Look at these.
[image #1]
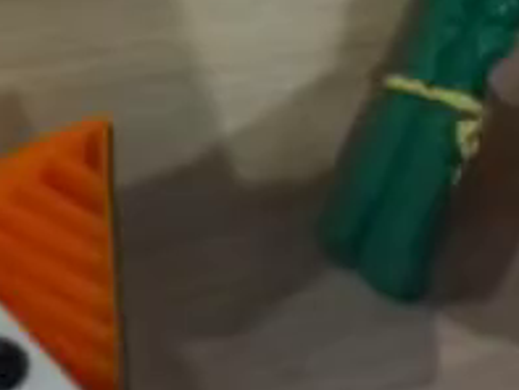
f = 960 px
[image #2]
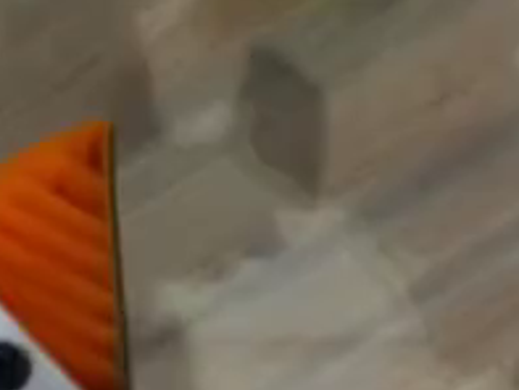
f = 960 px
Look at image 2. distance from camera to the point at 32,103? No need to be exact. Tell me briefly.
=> About 427 mm from the camera.
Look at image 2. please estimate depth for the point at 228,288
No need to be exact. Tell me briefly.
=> The point at 228,288 sits about 461 mm away.
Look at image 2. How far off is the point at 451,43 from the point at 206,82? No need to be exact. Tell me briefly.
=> Around 126 mm.
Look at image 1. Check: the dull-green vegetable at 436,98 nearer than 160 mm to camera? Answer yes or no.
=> no
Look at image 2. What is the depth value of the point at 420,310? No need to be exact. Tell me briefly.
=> Somewhere near 494 mm.
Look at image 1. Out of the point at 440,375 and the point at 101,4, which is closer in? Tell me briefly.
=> That's the point at 101,4.
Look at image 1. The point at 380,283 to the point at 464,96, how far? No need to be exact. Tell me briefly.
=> It's about 48 mm.
